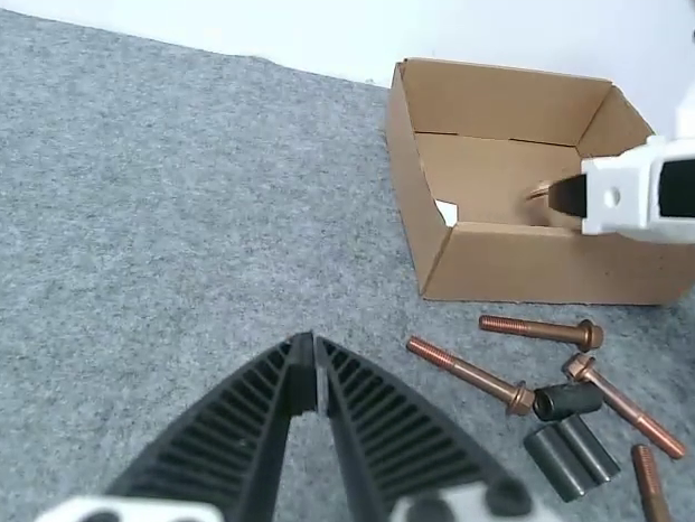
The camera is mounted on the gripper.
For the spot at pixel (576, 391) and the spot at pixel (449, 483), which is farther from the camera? The spot at pixel (576, 391)
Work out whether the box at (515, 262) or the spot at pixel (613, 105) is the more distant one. The spot at pixel (613, 105)
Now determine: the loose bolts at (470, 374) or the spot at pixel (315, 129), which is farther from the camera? The spot at pixel (315, 129)
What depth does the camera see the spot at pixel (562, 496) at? 25.7cm
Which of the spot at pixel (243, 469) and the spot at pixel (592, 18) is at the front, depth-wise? The spot at pixel (243, 469)
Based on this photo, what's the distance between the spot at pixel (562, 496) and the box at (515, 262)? 12.7cm
